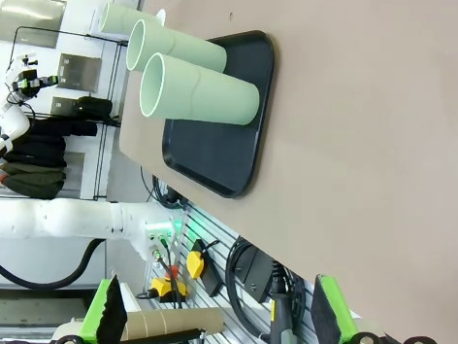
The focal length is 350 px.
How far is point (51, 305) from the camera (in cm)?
494.1
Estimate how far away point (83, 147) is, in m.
4.176
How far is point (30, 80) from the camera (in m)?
1.002
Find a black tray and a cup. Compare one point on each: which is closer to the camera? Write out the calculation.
Black tray: at (214, 154), depth: about 61.0 cm
Cup: at (179, 88), depth: about 43.0 cm
Comparison: 43.0 < 61.0
Closer to the camera: cup
